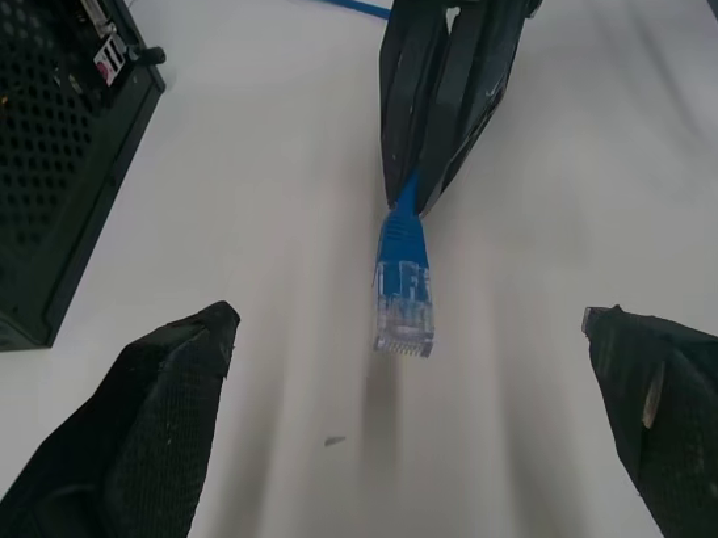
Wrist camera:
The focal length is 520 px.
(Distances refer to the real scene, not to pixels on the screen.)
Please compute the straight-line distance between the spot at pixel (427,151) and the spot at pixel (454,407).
About 81 mm apart.

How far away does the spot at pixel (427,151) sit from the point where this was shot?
The camera is 124 mm from the spot at pixel (427,151).

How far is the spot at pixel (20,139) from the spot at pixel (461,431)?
About 194 mm, straight-line.

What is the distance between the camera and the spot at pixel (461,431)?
The spot at pixel (461,431) sits about 155 mm away.

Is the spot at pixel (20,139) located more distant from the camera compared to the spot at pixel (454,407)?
yes

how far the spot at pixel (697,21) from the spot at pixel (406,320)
Roughly 282 mm.

